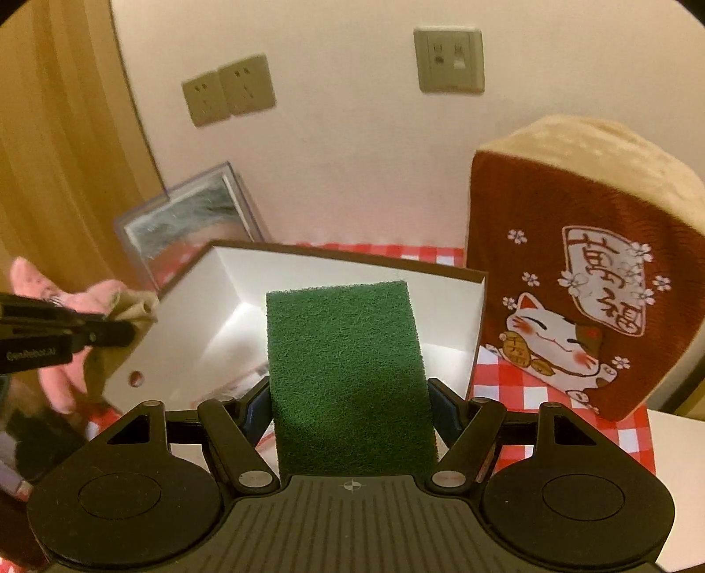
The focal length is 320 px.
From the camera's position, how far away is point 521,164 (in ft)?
0.671

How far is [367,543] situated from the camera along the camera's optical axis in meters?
0.041

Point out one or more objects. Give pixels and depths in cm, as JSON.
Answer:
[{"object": "cloth", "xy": [132, 304], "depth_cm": 20.9}]

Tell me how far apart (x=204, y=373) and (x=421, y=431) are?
353 millimetres

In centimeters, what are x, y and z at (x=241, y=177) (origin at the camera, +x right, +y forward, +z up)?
(-19.2, 52.1, 22.1)

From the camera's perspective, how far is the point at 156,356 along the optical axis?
1.126 ft

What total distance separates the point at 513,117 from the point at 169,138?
57.7 cm

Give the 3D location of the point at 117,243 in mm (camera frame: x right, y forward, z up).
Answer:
(-426, 484, 113)

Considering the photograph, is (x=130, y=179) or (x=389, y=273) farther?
(x=130, y=179)

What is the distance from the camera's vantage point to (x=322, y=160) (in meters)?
0.466

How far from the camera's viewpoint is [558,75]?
0.275 m

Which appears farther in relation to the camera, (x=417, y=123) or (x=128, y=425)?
(x=417, y=123)

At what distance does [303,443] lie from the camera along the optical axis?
0.113 meters

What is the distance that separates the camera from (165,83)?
1.348 feet

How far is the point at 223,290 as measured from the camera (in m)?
0.437

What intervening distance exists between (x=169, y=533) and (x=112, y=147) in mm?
643

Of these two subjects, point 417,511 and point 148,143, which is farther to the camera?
point 148,143
